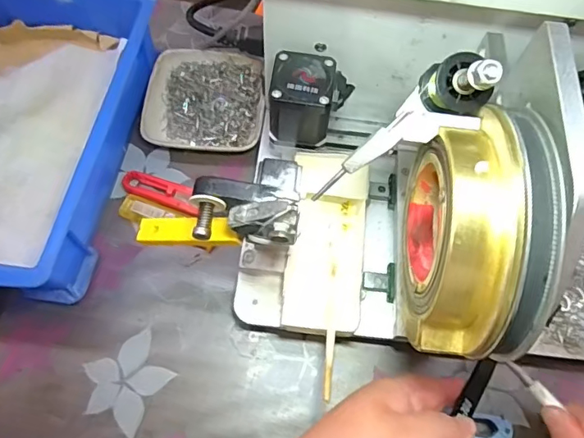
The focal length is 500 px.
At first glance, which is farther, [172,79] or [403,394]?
[172,79]

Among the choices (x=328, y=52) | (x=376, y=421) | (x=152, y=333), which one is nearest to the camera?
(x=376, y=421)

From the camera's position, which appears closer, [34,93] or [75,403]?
[75,403]

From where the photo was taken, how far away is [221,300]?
382 mm

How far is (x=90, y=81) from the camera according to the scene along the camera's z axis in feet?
1.384

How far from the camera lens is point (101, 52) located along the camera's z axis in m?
0.426

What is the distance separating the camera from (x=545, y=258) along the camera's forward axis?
0.193m

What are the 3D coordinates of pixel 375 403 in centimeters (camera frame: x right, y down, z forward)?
(4.6, 9.9, 28.2)

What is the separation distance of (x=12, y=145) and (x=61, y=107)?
0.157ft

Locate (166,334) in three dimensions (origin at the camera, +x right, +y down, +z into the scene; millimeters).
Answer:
(-88, 80, 373)

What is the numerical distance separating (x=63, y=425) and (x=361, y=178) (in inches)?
10.18

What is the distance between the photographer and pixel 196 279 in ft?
1.271

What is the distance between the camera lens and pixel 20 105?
408 mm

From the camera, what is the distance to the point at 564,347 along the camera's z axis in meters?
0.353

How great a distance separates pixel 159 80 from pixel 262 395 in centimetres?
26.7

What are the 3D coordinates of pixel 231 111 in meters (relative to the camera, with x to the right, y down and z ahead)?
(-0.050, -0.091, 0.415)

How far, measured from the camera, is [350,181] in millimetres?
360

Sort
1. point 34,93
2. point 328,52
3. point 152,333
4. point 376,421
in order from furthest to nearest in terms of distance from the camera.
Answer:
point 34,93 → point 152,333 → point 328,52 → point 376,421

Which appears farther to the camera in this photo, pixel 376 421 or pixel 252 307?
pixel 252 307

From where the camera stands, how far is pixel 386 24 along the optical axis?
0.311 m

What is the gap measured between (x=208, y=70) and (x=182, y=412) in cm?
27.2

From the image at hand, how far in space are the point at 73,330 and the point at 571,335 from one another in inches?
13.89

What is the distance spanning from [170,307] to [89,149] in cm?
12.6
